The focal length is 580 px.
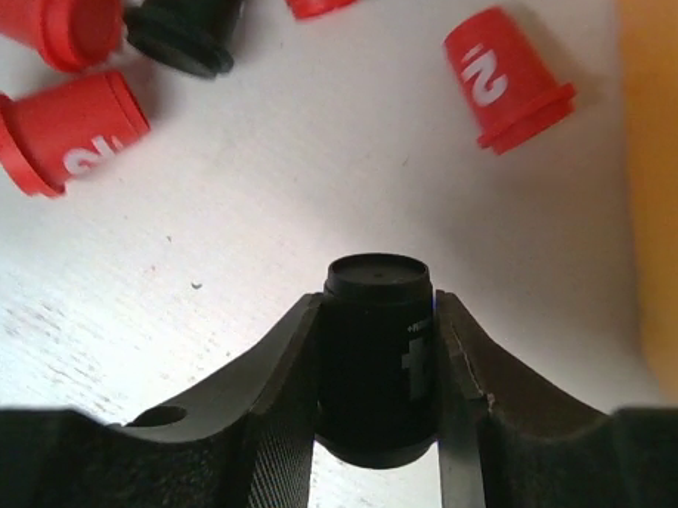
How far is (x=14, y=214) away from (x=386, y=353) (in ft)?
0.519

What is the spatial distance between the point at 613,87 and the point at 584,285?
0.245 ft

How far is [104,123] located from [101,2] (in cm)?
3.9

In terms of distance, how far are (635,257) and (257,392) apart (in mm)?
177

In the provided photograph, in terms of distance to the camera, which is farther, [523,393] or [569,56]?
[569,56]

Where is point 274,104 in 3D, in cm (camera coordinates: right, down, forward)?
(-2.3, -5.4, 20.9)

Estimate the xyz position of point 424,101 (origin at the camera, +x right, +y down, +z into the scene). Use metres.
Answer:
(0.031, -0.056, 0.208)

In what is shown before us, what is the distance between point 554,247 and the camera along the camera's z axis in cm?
21.4

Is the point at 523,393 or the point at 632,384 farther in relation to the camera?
the point at 632,384

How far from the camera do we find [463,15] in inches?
8.03

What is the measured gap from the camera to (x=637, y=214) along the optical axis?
20.3 cm

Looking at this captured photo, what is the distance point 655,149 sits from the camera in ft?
0.581

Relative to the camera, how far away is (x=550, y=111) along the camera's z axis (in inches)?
7.02

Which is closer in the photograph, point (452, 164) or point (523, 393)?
point (523, 393)

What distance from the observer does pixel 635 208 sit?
8.04 inches

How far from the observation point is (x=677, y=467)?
3.1 cm

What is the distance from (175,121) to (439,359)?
15.0 centimetres

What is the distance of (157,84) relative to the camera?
20.9 centimetres

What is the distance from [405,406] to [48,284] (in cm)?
15.2

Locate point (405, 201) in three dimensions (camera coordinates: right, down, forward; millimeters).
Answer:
(25, -19, 213)

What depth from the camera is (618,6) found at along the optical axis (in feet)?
0.655
